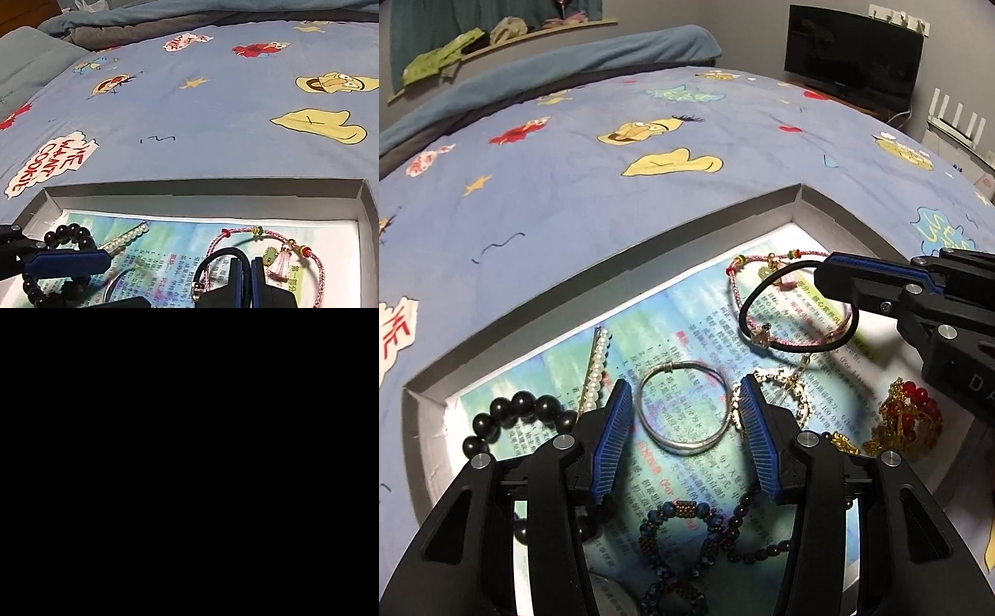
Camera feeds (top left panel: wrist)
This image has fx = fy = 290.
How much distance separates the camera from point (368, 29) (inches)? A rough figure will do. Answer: 25
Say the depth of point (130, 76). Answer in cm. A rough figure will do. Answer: 65
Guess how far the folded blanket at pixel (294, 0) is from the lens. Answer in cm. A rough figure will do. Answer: 85
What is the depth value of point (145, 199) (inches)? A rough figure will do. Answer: 9
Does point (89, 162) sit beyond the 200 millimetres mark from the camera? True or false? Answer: true
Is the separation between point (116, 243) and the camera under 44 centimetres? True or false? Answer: true
